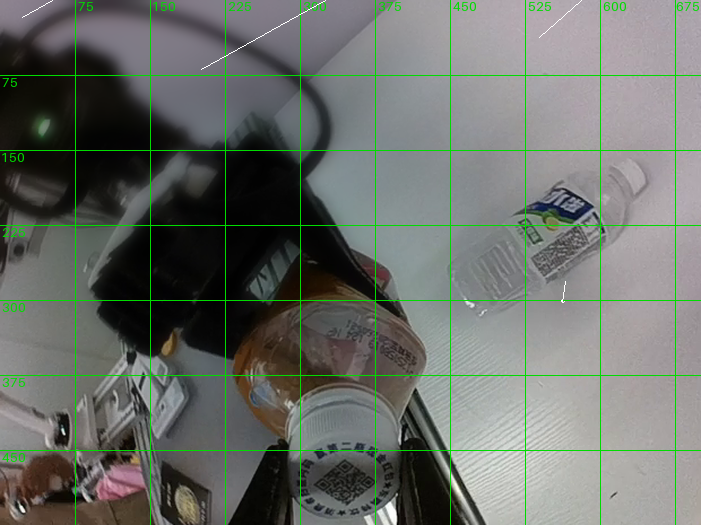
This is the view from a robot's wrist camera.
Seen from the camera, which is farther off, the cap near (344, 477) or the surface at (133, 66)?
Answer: The surface at (133, 66)
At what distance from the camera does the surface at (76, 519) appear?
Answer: 622 mm
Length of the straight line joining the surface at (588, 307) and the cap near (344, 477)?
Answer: 308 mm
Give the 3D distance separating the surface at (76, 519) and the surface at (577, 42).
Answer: 1304 mm
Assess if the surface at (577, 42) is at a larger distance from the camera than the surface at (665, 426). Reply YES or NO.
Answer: YES
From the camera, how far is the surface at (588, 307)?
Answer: 301 mm
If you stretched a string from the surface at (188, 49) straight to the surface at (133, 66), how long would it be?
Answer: 93 mm
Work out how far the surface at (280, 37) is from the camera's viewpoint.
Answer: 570 mm
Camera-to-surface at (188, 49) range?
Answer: 522 mm
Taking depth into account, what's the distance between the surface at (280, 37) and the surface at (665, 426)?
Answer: 722 mm
